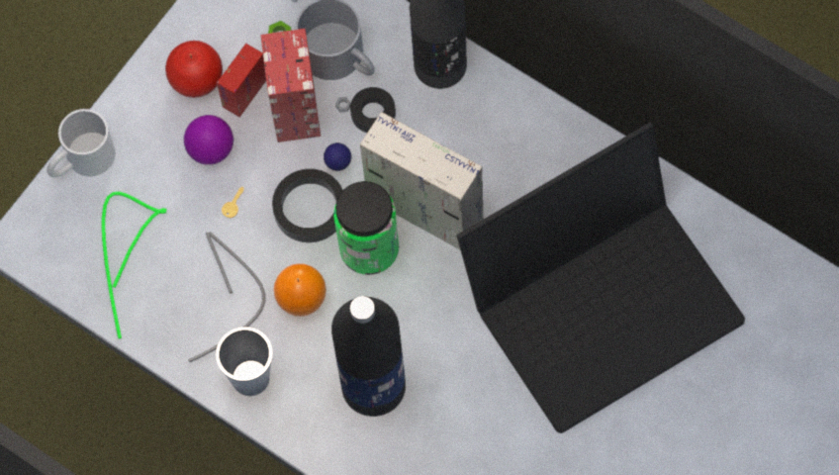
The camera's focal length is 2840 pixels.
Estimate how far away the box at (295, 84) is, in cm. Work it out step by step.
Real size ≈ 6.3 cm
Edge pixels: (267, 88), (313, 82)
Size in pixels = √((313 - 267)² + (88 - 82)²) = 46 px
Distance = focal length × real size / size in pixels = 2840 × 6.3 / 46 = 389.0 cm
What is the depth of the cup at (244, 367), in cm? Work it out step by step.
Real size ≈ 9.3 cm
Edge pixels: (244, 328), (244, 394)
Size in pixels = 394 - 328 = 66 px
Distance = focal length × real size / size in pixels = 2840 × 9.3 / 66 = 400.2 cm
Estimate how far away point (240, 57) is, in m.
3.962
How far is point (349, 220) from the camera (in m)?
3.794
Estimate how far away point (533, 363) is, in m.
3.861
